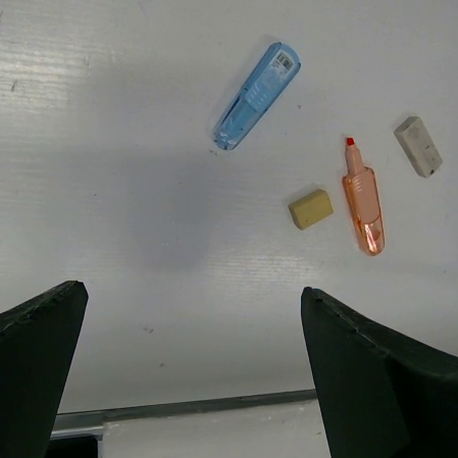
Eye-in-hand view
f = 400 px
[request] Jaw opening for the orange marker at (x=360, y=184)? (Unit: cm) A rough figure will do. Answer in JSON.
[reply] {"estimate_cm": 3}
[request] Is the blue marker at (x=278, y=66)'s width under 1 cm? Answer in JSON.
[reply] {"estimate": false}
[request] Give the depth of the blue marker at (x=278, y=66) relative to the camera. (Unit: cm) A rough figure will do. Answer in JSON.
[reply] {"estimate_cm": 29}
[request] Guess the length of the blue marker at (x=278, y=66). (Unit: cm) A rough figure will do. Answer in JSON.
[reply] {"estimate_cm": 9}
